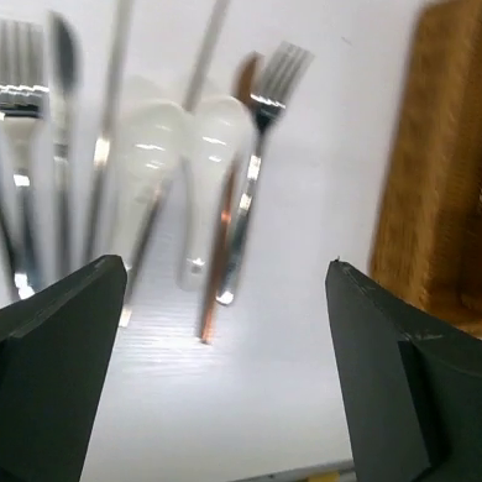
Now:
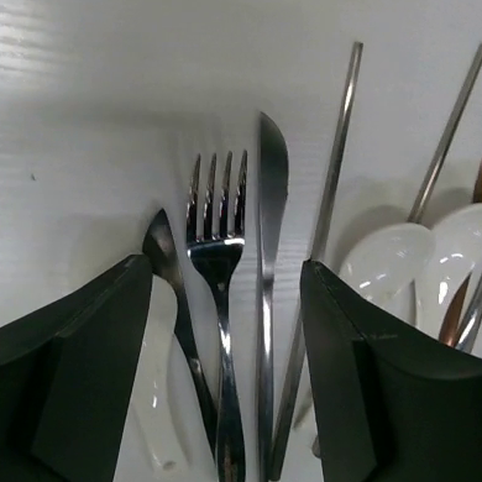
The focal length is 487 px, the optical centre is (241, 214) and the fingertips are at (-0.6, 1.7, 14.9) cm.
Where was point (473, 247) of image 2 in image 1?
[229, 135]
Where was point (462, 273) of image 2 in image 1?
[227, 158]
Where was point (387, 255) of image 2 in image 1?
[156, 128]
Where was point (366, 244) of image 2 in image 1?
[139, 117]
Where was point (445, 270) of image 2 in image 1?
[211, 153]
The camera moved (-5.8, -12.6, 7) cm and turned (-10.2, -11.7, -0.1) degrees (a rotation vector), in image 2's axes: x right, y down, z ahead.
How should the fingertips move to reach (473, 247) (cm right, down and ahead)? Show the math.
Same point in image 1: (229, 135)
Lens distortion: small
With the camera's turn undone = (229, 135) rotated by (10.2, 11.7, 0.1) degrees = (332, 40)
Shift in y = 40 - 247 = -207 px
Pixels from centre = 40 - 214 = -174 px
Depth = (focal length × move down - pixels from centre × move ahead) / shift = (487 × (-12.6) - (-174) × 7) / (-207) = (-6136.2 - (-1218)) / (-207) = -4918.2 / (-207) = 23.8 cm
Right of the camera ≈ 11.5 cm
Down from the camera ≈ 1.6 cm
Offset = (right, down, depth) - fingertips = (11.5, 1.6, 23.8) - (-0.6, 1.7, 14.9) = (12.1, -0.1, 8.9) cm
Would closing now pinch that exact spot? no
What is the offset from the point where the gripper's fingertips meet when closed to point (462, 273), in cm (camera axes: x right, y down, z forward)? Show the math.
Same point in image 1: (227, 158)
Lens distortion: small
With the camera's turn undone = (227, 158) rotated by (10.2, 11.7, 0.1) degrees = (329, 65)
Shift in y = 65 - 273 = -208 px
Pixels from centre = 65 - 214 = -149 px
Depth = (focal length × move down - pixels from centre × move ahead) / shift = (487 × (-12.6) - (-149) × 7) / (-208) = (-6136.2 - (-1043)) / (-208) = -5093.2 / (-208) = 24.5 cm
Right of the camera = (x - centre x) × depth / focal length = (462 - 241) × 24.5 / 487 = 11.1 cm
Down from the camera = (y - centre y) × depth / focal length = (273 - 214) × 24.5 / 487 = 3.0 cm
Offset = (right, down, depth) - fingertips = (11.1, 3.0, 24.5) - (-0.6, 1.7, 14.9) = (11.7, 1.3, 9.6) cm
Would closing now pinch that exact spot? no
